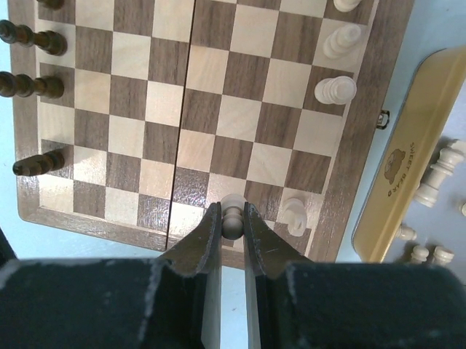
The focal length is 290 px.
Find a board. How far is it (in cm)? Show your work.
Pixel: (188, 107)
Endpoints: (15, 127), (349, 127)
Span in pixels = 349 - 15 = 334 px
True span ~ 26.9 cm
Depth = focal length * true span / span in pixels = 290 * 26.9 / 334 = 23.4 cm
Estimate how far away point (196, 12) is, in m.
0.196
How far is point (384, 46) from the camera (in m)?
0.190
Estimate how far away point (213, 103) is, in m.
0.212
